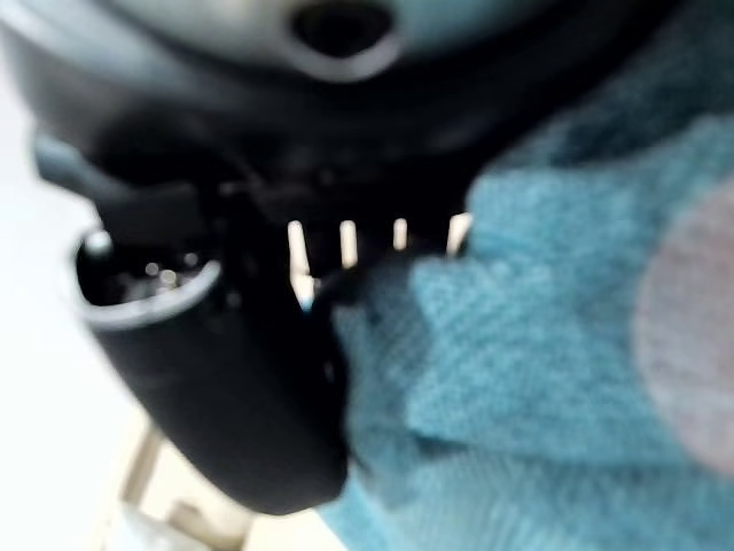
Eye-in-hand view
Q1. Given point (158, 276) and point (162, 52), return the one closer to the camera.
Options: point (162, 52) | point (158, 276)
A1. point (162, 52)

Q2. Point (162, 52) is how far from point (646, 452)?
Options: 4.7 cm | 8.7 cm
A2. 8.7 cm

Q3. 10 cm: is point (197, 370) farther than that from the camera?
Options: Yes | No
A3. No

